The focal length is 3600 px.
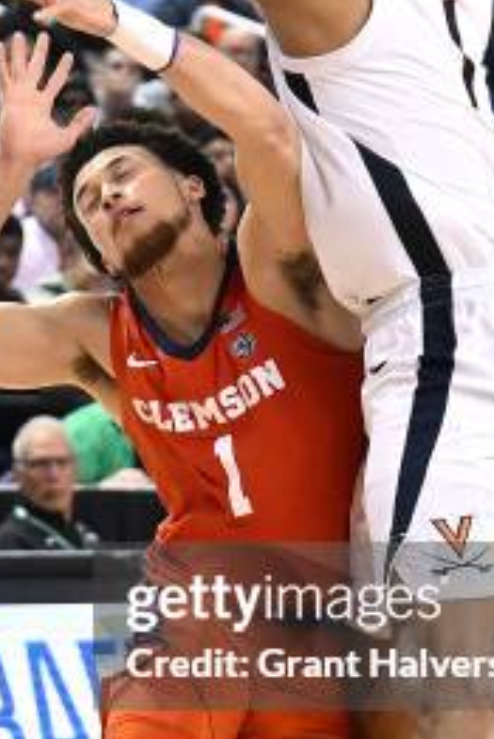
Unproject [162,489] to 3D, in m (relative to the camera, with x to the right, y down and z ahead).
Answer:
(-0.17, 0.24, 7.10)

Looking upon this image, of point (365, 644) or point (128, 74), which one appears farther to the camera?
point (128, 74)

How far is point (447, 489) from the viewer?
642 centimetres

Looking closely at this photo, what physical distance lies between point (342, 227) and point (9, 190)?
0.63m

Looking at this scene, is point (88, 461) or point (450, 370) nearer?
point (450, 370)

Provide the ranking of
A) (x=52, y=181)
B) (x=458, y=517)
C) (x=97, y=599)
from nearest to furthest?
1. (x=458, y=517)
2. (x=97, y=599)
3. (x=52, y=181)

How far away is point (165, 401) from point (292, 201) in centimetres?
53

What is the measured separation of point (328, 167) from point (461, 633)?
88 cm

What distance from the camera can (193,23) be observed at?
17298 millimetres

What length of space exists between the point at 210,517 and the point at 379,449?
0.55 metres

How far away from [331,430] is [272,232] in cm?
42

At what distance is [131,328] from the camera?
6.98 meters

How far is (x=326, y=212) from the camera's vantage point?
21.5 ft

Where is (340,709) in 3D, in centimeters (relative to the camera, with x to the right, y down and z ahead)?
(18, 66, 695)

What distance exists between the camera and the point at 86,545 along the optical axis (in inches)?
479

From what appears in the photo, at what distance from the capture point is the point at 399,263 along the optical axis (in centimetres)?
652

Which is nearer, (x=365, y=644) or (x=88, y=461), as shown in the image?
(x=365, y=644)

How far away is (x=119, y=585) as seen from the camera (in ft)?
37.7

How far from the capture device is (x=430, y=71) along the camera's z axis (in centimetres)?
660

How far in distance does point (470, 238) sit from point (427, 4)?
1.48 feet

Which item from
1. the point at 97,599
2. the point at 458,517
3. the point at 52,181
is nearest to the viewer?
the point at 458,517

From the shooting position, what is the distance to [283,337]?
6879 mm

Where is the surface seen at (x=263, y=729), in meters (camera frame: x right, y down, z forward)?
(0.03, 0.69, 6.90)
